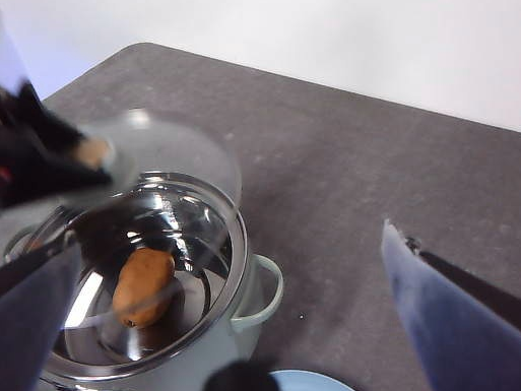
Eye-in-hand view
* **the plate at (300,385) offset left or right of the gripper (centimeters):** 6.5 to the right
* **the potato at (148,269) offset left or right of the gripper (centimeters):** 8.8 to the left
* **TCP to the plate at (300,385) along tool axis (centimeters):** 22.2
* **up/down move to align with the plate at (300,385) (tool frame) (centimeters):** 29.9 down
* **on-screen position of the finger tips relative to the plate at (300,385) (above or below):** above
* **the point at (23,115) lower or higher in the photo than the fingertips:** higher
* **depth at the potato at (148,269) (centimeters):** 47.4
